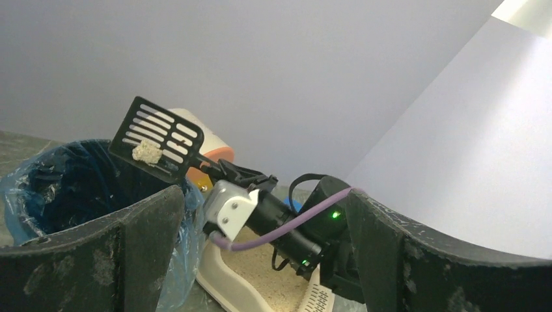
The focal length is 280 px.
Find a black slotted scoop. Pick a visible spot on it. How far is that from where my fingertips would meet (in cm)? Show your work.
Where the fingertips would meet: at (263, 190), depth ≈ 14.9 cm
Black slotted scoop: at (152, 125), depth ≈ 42.5 cm
Forward = object depth − fingertip depth = 42.5 − 14.9 = 27.6 cm
Right of the fingertips ≈ -18.0 cm
Down from the fingertips ≈ -6.7 cm
Total distance = √(forward² + right² + down²) = √(27.6² + (-18.0)² + (-6.7)²) = 33.6 cm
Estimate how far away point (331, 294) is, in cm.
74.6
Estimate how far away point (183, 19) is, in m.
0.66
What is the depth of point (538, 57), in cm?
75.9
